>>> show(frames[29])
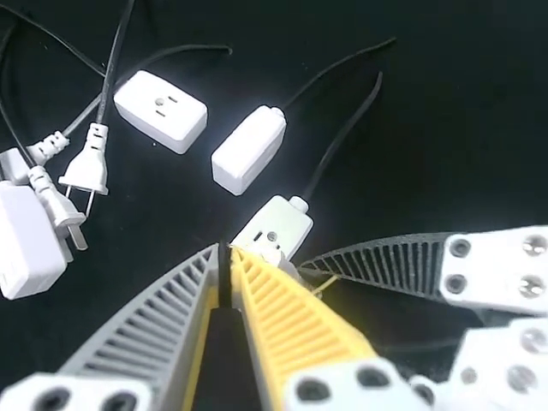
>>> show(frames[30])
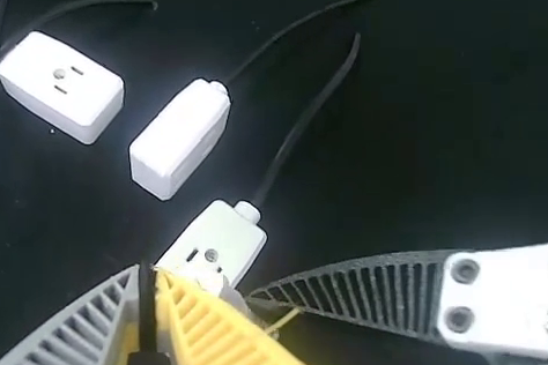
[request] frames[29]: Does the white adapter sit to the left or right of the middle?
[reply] left
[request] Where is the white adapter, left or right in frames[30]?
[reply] left
